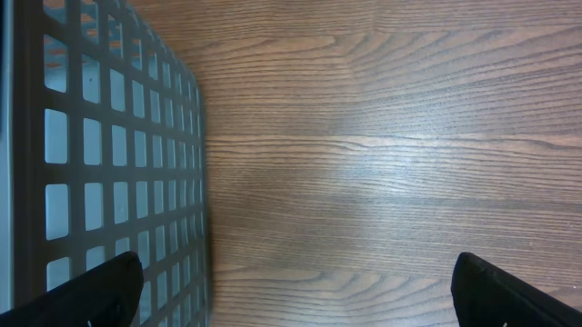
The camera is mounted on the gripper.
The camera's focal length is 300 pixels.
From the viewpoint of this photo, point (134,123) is 210 millimetres away.
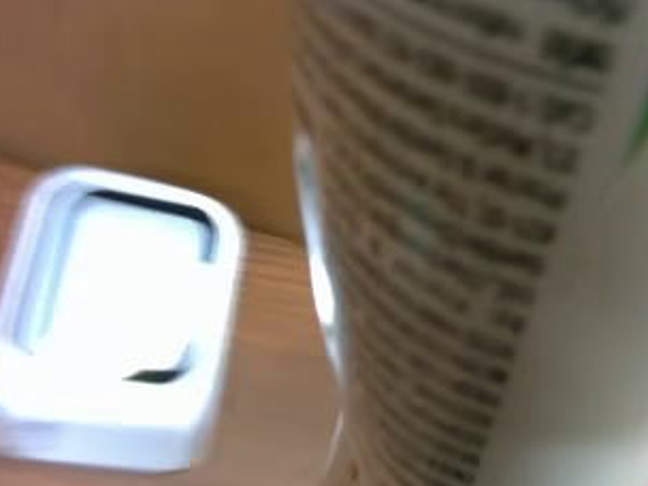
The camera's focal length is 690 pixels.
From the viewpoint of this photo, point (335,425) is 390 millimetres away.
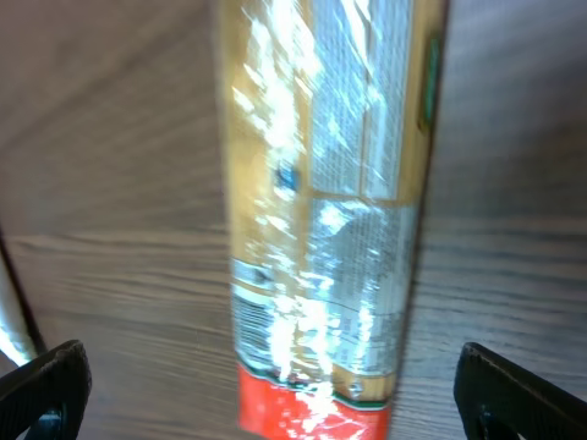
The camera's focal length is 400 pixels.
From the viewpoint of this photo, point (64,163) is 268 millimetres away.
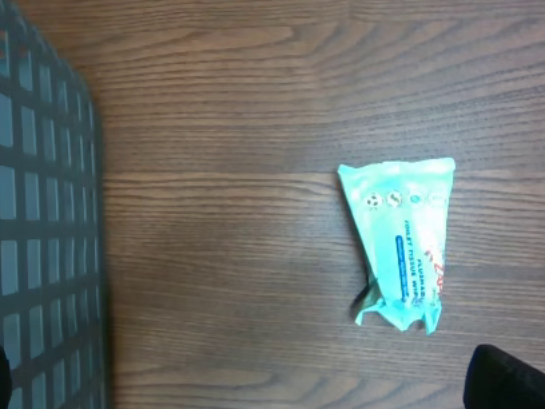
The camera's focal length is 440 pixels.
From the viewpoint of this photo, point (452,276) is 348 millimetres away.
